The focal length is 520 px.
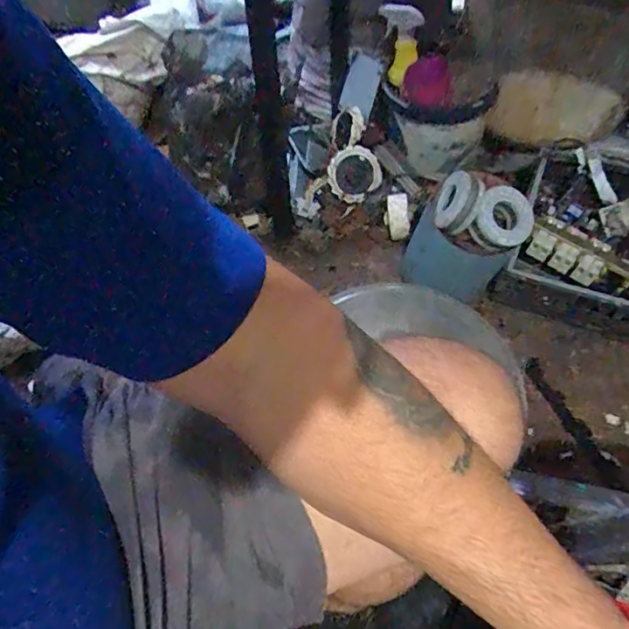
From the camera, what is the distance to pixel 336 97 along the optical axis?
43.88 inches

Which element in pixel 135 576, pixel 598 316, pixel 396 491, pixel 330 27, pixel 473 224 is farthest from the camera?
pixel 330 27

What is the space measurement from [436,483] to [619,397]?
2.468 ft

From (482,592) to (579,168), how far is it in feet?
3.129

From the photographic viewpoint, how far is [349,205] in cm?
106.7

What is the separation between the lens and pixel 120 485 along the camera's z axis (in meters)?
0.335

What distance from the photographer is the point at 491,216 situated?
80.7cm

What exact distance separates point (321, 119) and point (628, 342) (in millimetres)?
754

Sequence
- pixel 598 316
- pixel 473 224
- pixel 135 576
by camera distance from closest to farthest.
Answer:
1. pixel 135 576
2. pixel 473 224
3. pixel 598 316

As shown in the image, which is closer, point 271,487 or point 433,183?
point 271,487

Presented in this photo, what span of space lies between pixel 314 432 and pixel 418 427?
52 millimetres

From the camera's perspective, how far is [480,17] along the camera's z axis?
3.171 feet

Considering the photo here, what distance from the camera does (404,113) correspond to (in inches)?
39.81

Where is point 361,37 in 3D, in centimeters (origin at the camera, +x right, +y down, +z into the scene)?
(9.2, -54.4, 102.8)

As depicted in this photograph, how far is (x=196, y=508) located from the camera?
0.327 metres

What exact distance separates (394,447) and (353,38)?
100.5 centimetres

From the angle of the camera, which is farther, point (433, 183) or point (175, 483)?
point (433, 183)

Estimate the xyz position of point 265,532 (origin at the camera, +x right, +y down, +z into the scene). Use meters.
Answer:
(-0.031, 0.136, 0.328)

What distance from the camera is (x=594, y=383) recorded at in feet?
2.885

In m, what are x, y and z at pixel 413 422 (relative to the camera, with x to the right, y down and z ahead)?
(0.049, 0.054, 0.260)

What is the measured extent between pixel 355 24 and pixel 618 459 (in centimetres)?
90.6

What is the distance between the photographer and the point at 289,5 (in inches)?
43.15

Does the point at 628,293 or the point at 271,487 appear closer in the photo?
the point at 271,487
